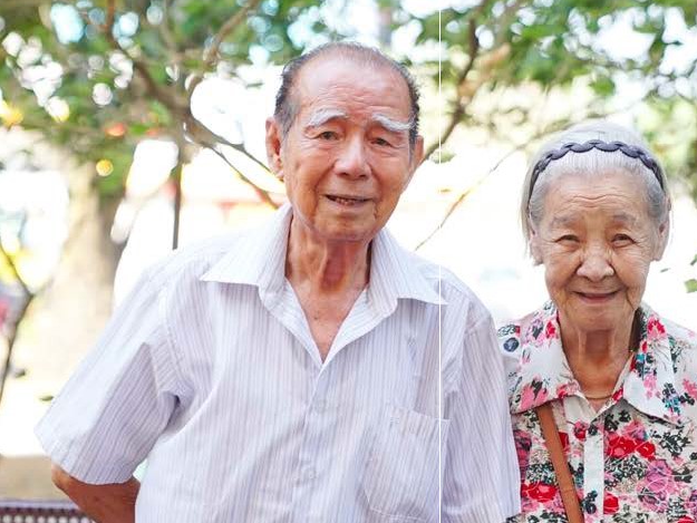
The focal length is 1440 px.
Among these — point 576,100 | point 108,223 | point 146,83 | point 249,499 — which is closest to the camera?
point 249,499

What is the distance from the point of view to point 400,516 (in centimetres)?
182

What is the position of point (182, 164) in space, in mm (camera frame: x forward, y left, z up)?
(3868, 440, 258)

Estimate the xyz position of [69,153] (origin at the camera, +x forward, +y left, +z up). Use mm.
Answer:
(4223, 803, 313)

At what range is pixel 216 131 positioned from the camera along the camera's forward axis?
371cm

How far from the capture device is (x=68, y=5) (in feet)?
12.0

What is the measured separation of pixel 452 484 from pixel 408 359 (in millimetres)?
168

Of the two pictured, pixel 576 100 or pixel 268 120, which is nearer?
pixel 268 120

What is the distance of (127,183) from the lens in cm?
455

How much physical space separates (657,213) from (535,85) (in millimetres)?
2201

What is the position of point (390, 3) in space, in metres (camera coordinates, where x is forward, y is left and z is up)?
(3.71, -0.11, 0.66)

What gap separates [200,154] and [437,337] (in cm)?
203

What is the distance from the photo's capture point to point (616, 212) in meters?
1.79

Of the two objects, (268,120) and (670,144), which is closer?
(268,120)

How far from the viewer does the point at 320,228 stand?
1808mm

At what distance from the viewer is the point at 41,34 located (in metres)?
3.88

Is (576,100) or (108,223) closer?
(576,100)

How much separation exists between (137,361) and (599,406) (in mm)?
593

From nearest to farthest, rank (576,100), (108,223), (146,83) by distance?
(146,83)
(576,100)
(108,223)

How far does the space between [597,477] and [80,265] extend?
16.1ft

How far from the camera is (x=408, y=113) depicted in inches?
71.7

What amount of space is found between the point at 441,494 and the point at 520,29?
1894 millimetres

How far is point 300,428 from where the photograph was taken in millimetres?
1799
